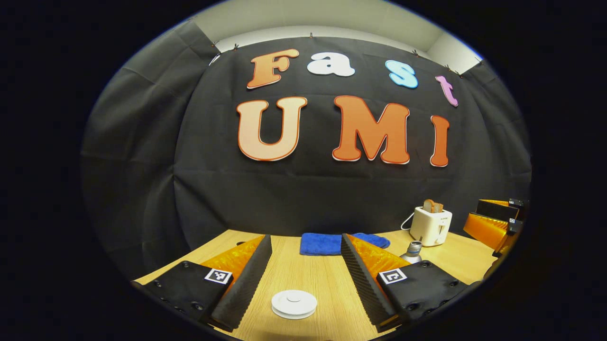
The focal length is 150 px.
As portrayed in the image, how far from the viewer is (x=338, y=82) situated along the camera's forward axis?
23.11 inches

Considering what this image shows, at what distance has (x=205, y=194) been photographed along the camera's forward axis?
606 millimetres

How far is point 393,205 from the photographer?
0.606m

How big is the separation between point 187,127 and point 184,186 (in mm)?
336

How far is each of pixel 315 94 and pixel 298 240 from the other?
755mm

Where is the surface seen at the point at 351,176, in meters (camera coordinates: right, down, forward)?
(0.195, 0.011, 0.607)

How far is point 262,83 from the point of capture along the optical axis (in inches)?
24.05

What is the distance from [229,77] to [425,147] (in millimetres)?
1118

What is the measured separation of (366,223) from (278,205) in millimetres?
414

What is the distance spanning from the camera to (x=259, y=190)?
637mm

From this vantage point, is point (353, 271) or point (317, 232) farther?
point (317, 232)

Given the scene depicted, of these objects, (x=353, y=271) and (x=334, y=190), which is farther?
(x=334, y=190)

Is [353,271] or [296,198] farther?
[296,198]

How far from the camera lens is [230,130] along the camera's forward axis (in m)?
0.627

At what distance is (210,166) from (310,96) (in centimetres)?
58.8

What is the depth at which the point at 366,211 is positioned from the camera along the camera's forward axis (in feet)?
2.032

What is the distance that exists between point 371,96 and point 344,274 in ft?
2.705

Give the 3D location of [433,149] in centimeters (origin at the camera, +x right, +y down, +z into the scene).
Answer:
(65.9, -14.3, 55.5)

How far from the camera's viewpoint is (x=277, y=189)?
636 millimetres

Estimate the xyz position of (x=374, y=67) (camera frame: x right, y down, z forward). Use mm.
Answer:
(392, -674, 572)

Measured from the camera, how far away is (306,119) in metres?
0.603
